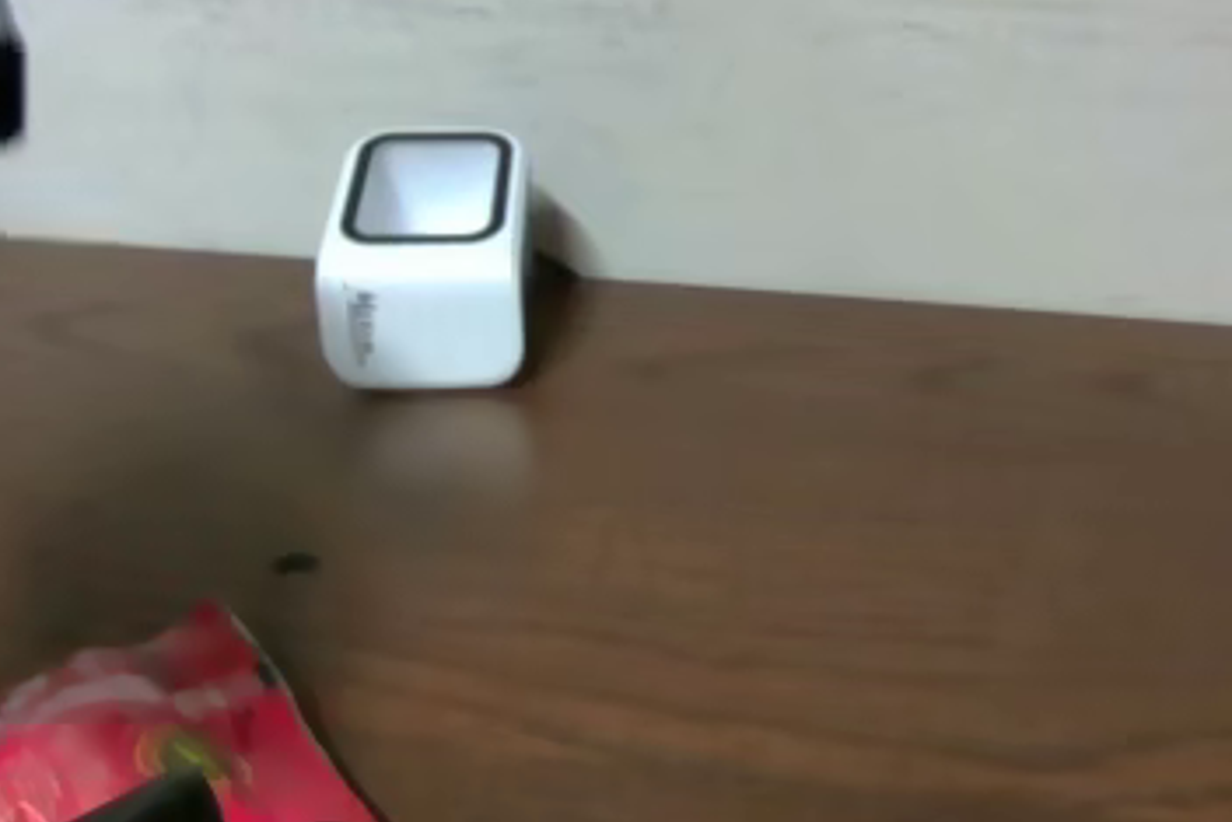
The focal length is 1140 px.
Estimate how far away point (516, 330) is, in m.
0.490
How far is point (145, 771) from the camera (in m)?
0.272
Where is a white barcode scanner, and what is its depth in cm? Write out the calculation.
Position in the image: (421, 260)
Endpoints: (320, 258), (530, 258)
Size in the image = 530 − 320 = 210 px
Real size ≈ 8.8 cm
Depth = focal length × real size / size in the image = 1140 × 8.8 / 210 = 47.8 cm
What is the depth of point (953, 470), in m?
0.457
